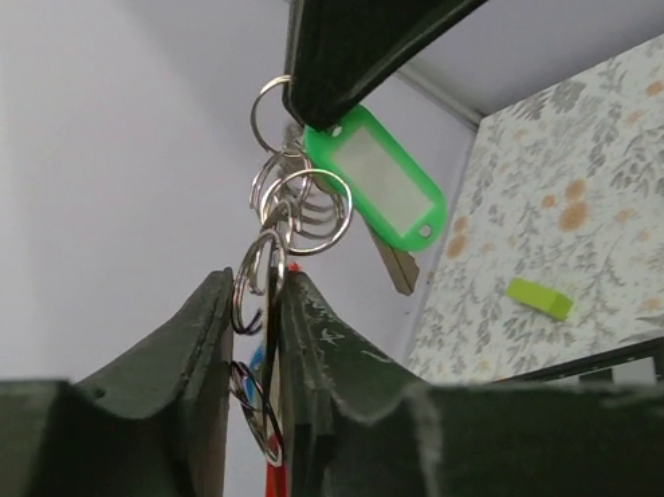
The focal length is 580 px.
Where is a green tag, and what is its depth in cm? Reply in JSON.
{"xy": [354, 150], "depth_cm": 15.5}
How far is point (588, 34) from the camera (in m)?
0.77
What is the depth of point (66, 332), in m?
0.68
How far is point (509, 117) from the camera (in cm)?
90.0
